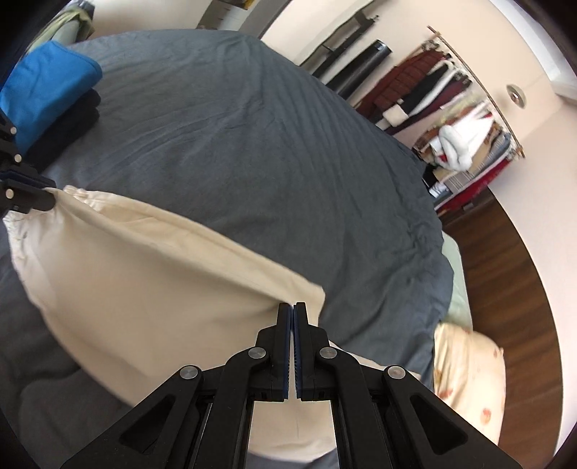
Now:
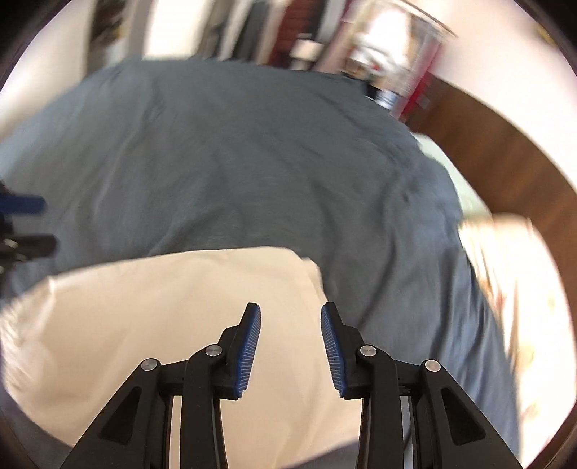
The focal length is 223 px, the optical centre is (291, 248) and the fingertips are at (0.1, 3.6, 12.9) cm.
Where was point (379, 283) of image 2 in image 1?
[359, 329]
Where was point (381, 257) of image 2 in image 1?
[369, 312]
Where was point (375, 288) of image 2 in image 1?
[354, 331]
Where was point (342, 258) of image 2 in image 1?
[342, 298]
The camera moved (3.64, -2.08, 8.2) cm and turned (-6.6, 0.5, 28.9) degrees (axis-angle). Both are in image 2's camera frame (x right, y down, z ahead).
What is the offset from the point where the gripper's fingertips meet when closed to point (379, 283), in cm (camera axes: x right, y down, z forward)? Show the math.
Same point in image 1: (359, 329)
Lens distortion: too large to triangulate
Depth by eye ≈ 28.3 cm
Right of the camera ≈ 12.0 cm
Down from the camera ≈ 4.7 cm
From the fingertips = (right, down, depth) − fingertips = (12.0, 4.7, 28.3) − (0.1, 3.6, 12.9) = (11.9, 1.1, 15.4) cm
Would closing now pinch that exact spot? no
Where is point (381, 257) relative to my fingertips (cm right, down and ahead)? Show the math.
Same point in image 1: (369, 312)
Lens distortion: too large to triangulate
Depth by eye ≈ 30.6 cm
Right of the camera ≈ 13.1 cm
Down from the camera ≈ 1.3 cm
From the fingertips = (right, down, depth) − fingertips = (13.1, 1.3, 30.6) − (0.1, 3.6, 12.9) = (13.0, -2.3, 17.7) cm
Would closing now pinch that exact spot? no
